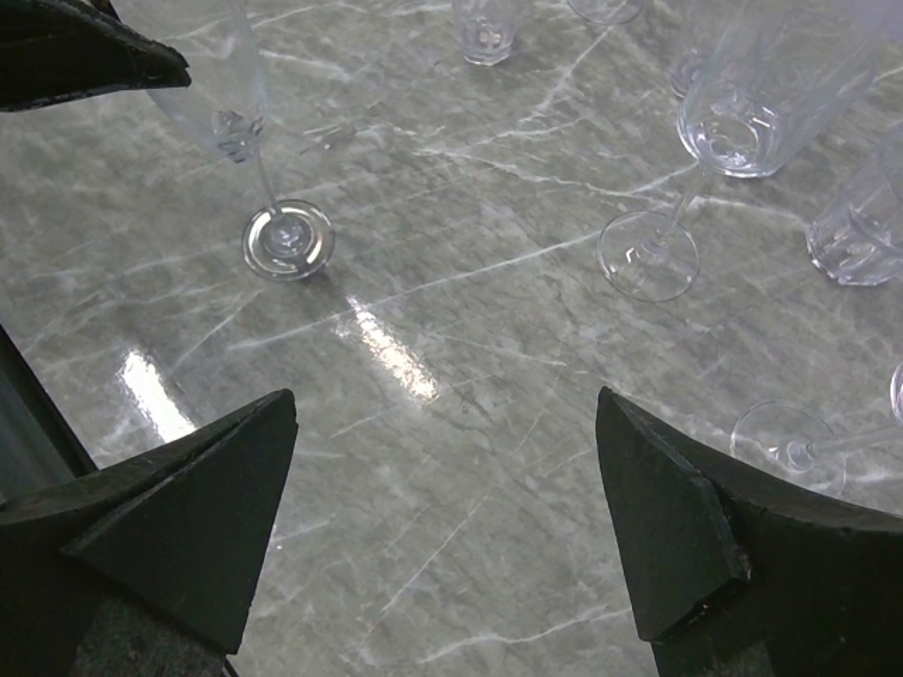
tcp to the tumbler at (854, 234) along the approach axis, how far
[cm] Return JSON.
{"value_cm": 20.9}

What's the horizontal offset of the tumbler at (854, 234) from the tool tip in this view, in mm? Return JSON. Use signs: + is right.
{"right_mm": 267}

